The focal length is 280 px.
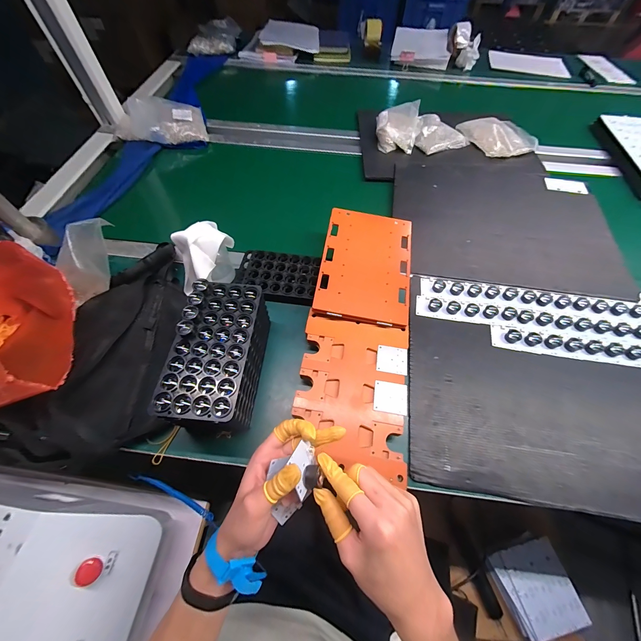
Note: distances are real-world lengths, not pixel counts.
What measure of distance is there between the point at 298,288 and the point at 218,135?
0.60 m

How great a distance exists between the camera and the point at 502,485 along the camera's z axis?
378 millimetres

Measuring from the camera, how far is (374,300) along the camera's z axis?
0.47 metres

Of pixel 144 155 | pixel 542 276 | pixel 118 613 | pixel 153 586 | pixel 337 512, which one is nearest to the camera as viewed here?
pixel 337 512

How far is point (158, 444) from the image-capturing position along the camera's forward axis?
1.323ft

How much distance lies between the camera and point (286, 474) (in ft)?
0.85

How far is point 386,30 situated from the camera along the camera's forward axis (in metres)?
1.88

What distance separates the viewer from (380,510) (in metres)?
0.24

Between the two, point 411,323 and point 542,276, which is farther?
point 542,276

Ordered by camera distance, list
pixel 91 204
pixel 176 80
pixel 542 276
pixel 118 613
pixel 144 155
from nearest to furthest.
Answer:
pixel 118 613 → pixel 542 276 → pixel 91 204 → pixel 144 155 → pixel 176 80

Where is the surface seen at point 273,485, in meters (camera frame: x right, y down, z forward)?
(-0.044, 0.155, 0.260)

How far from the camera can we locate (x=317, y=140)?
31.54 inches

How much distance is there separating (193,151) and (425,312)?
0.78 meters

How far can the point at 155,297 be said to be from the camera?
0.49 metres

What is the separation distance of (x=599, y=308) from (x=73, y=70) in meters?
1.33

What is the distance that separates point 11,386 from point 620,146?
1366 mm

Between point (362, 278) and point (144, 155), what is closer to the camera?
point (362, 278)

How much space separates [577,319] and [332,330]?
440 mm

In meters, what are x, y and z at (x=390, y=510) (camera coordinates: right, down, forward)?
(0.062, 0.167, 0.242)

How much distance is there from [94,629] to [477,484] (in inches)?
21.95

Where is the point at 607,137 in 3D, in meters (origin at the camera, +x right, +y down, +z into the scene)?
(0.823, -0.524, 0.789)

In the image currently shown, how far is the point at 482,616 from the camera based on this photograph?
2.273 feet

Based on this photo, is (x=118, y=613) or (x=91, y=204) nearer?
(x=118, y=613)
